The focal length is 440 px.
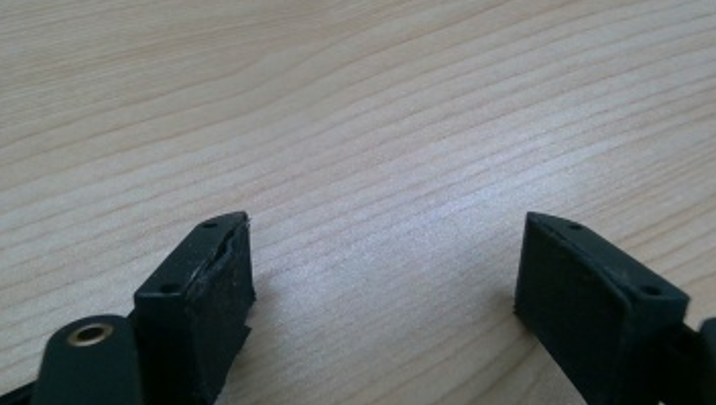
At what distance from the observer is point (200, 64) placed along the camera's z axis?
14.8 centimetres

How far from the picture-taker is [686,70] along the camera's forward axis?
0.500ft

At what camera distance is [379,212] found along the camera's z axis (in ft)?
0.394

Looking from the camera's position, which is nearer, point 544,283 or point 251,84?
point 544,283

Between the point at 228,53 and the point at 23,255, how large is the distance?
8.8cm

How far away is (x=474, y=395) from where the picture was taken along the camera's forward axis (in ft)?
0.317

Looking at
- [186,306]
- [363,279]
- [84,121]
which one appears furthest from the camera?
[84,121]

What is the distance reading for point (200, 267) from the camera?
7.0cm

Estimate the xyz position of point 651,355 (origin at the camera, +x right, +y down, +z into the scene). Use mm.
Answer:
(44, 23, 66)

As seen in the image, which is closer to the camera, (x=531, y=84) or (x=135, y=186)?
(x=135, y=186)

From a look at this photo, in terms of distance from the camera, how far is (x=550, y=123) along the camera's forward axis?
138 mm

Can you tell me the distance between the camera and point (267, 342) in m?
0.101

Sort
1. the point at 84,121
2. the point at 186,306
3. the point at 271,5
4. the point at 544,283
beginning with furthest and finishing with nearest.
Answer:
1. the point at 271,5
2. the point at 84,121
3. the point at 544,283
4. the point at 186,306

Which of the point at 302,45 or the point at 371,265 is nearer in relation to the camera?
the point at 371,265

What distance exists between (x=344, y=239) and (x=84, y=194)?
74mm

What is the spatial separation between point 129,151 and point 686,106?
6.81 inches

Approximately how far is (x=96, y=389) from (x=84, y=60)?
5.31 inches

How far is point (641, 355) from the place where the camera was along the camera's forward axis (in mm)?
66

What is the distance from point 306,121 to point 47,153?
0.254 feet

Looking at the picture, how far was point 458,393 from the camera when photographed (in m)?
0.097

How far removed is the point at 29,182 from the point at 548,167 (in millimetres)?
149

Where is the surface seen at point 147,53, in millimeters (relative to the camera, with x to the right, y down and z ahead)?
(-73, -51, 151)

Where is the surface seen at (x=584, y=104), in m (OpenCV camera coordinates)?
(0.072, -0.031, 0.143)
